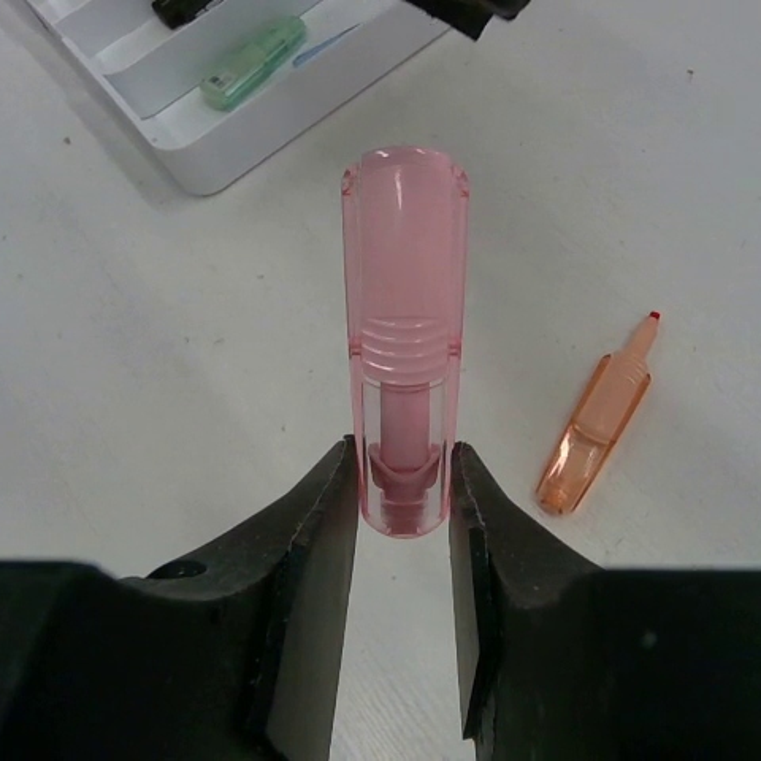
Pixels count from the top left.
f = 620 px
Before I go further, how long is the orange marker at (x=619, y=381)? 4.6 inches
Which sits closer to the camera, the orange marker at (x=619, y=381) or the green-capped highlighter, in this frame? the orange marker
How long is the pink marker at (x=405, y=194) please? 3.3 inches
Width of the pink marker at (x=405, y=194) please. 0.9 inches
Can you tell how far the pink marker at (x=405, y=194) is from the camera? 4.9 inches
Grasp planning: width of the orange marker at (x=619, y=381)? 0.9 inches
